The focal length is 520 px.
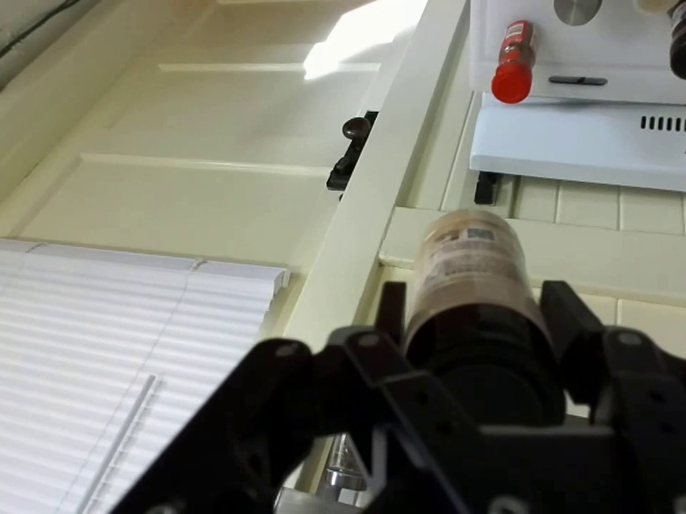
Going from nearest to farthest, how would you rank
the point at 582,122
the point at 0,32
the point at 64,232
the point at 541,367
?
the point at 541,367
the point at 582,122
the point at 64,232
the point at 0,32

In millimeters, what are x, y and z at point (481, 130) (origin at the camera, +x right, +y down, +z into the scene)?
(206, -188, 769)

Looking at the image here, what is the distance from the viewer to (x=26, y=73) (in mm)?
1385

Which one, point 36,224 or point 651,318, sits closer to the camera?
point 651,318

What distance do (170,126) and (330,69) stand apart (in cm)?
42.1

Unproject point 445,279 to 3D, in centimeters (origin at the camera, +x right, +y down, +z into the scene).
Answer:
(3.0, 0.7, 15.2)

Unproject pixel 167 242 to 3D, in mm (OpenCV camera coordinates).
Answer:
(-339, -28, 1041)

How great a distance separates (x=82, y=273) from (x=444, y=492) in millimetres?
1022

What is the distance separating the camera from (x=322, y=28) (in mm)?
1481

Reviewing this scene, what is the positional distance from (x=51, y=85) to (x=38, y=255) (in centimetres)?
57.1

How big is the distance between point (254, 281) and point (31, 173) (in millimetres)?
782

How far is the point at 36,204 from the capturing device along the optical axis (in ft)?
4.00

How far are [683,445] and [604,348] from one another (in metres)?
0.04

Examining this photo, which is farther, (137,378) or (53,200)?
(53,200)

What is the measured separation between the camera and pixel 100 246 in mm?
1080

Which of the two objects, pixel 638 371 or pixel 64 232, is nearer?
pixel 638 371

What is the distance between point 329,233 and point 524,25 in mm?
375

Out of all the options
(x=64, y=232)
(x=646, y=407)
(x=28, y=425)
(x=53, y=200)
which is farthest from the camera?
(x=53, y=200)

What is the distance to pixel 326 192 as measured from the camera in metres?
1.04

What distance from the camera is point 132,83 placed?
152.1cm

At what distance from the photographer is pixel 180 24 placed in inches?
67.24

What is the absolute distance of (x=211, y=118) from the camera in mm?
1305

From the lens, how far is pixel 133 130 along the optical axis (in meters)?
1.35
